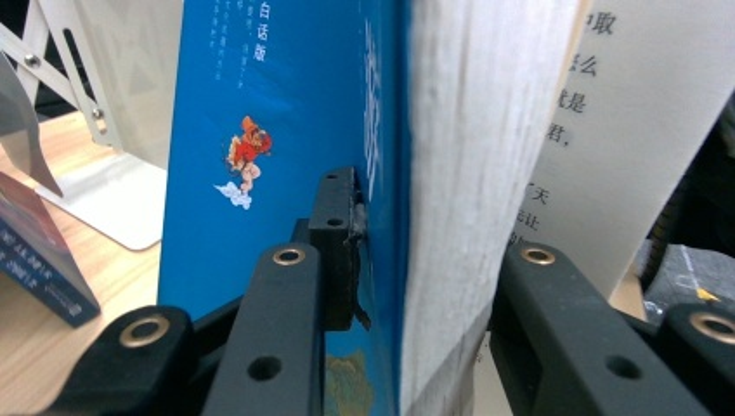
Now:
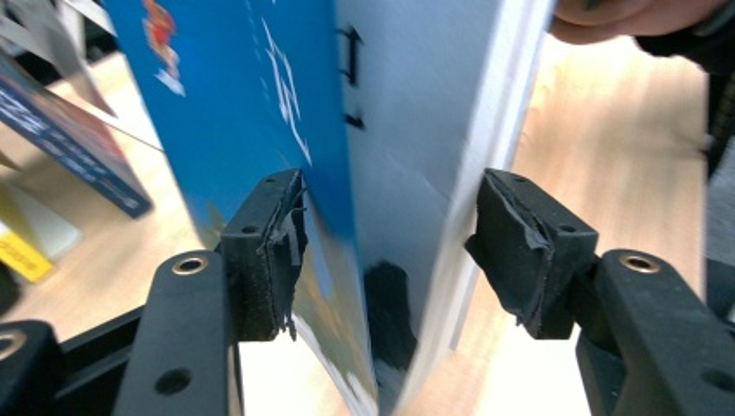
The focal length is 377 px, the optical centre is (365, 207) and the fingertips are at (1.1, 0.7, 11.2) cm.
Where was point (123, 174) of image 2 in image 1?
[69, 272]
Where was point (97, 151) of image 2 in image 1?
[40, 244]
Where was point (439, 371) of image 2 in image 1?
out of view
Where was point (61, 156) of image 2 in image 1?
[5, 260]
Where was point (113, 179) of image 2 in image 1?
[59, 282]
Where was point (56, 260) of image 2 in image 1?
out of view
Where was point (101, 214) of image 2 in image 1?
[20, 329]
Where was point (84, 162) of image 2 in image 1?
[29, 264]
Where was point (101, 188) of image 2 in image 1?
[44, 295]
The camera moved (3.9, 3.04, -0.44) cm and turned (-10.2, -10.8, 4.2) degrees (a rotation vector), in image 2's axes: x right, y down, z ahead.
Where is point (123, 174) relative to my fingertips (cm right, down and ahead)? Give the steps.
In image 1: (69, 272)
Lens distortion: small
Corrected for the turn = (69, 272) rotated by (10.2, 10.8, -4.2) degrees = (176, 217)
Disparity in x = 176 − 123 = 53 px
Pixels from centre = 176 − 365 = -189 px
Depth = (focal length × move right − pixels from centre × move ahead) ÷ disparity = (377 × 3.9 − (-189) × (-0.44)) ÷ 53 = (1470.3 − 83.16) ÷ 53 = 1387.14 ÷ 53 = 26.2 cm
Right of the camera ≈ -17.0 cm
Down from the camera ≈ -2.3 cm
From the fingertips = (right, down, depth) − fingertips = (-17.0, -2.3, 26.2) − (1.1, 0.7, 11.2) = (-18.1, -3.0, 15.0) cm
Would the fingertips close on that exact spot? no
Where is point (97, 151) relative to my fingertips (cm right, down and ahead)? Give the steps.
In image 1: (40, 244)
Lens distortion: small
Corrected for the turn = (40, 244) rotated by (10.2, 10.8, -4.2) degrees = (150, 194)
Disparity in x = 150 − 97 = 53 px
Pixels from centre = 150 − 365 = -215 px
Depth = (focal length × move right − pixels from centre × move ahead) ÷ disparity = (377 × 3.9 − (-215) × (-0.44)) ÷ 53 = (1470.3 − 94.6) ÷ 53 = 1375.7 ÷ 53 = 26.0 cm
Right of the camera ≈ -18.7 cm
Down from the camera ≈ -3.9 cm
From the fingertips = (right, down, depth) − fingertips = (-18.7, -3.9, 26.0) − (1.1, 0.7, 11.2) = (-19.8, -4.6, 14.8) cm
Would the fingertips close on that exact spot? no
